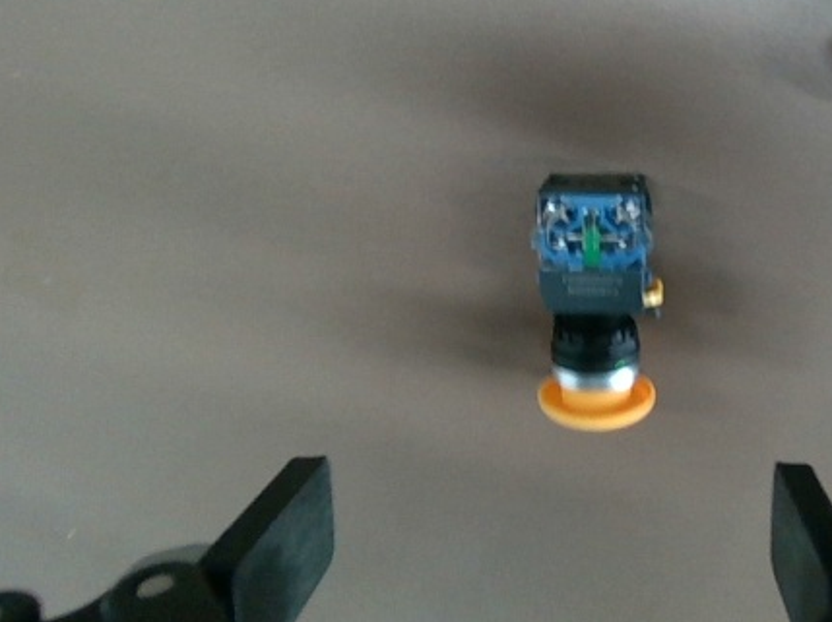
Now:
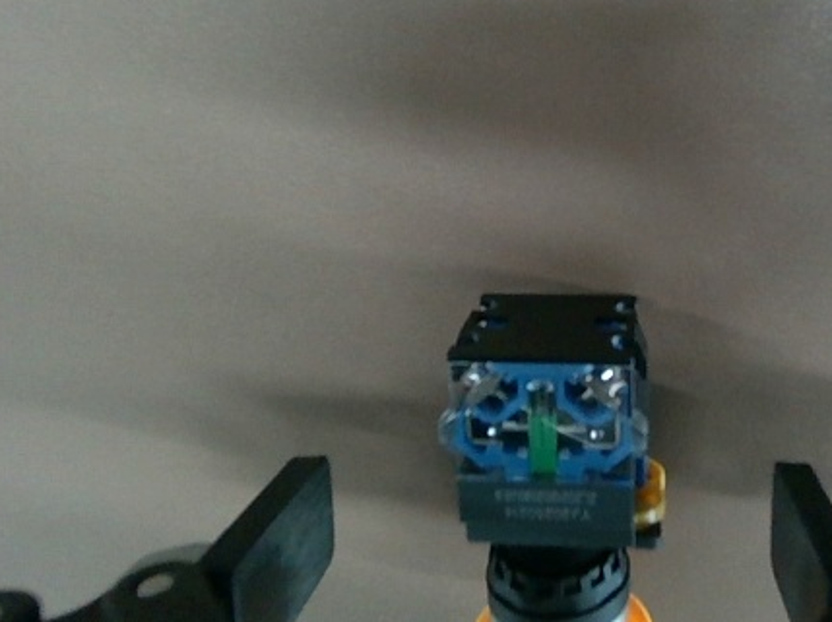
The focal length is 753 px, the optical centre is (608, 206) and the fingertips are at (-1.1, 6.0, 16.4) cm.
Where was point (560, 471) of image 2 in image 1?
[601, 265]
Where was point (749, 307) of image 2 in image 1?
[714, 181]
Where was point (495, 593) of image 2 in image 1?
[557, 351]
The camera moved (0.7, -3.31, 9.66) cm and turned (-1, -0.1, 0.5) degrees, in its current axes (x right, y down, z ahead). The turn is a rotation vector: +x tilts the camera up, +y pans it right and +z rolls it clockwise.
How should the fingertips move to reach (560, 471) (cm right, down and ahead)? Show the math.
Match in image 1: (601, 265)
Lens distortion: small
Corrected for the turn = (601, 265) rotated by (1, 0.1, -0.5) degrees = (603, 252)
Shift in y = 252 - 471 = -219 px
Pixels from centre = 252 - 206 = 46 px
Depth = (focal length * move down - pixels from centre * move ahead) / shift = (753 * (-3.31) - 46 * 9.66) / (-219) = (-2492.43 - 444.36) / (-219) = -2936.79 / (-219) = 13.4 cm
Right of the camera = (x - centre x) * depth / focal length = (560 - 608) * 13.4 / 753 = -0.9 cm
Down from the camera = (y - centre y) * depth / focal length = (471 - 206) * 13.4 / 753 = 4.7 cm
Offset = (right, down, depth) - fingertips = (-0.9, 4.7, 13.4) - (-1.1, 6.0, 16.4) = (0.2, -1.3, -3.0) cm
Is that point where the fingertips would close? maybe
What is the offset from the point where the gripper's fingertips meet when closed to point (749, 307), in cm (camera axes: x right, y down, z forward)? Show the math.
Match in image 1: (714, 181)
Lens distortion: small
Corrected for the turn = (714, 181) rotated by (1, 0.1, -0.5) degrees = (715, 167)
Shift in y = 167 - 307 = -140 px
Pixels from centre = 167 - 206 = -39 px
Depth = (focal length * move down - pixels from centre * move ahead) / shift = (753 * (-3.31) - (-39) * 9.66) / (-140) = (-2492.43 - (-376.74)) / (-140) = -2115.69 / (-140) = 15.1 cm
Right of the camera = (x - centre x) * depth / focal length = (749 - 608) * 15.1 / 753 = 2.8 cm
Down from the camera = (y - centre y) * depth / focal length = (307 - 206) * 15.1 / 753 = 2.0 cm
Offset = (right, down, depth) - fingertips = (2.8, 2.0, 15.1) - (-1.1, 6.0, 16.4) = (3.9, -4.0, -1.3) cm
Is that point where the fingertips would close? no
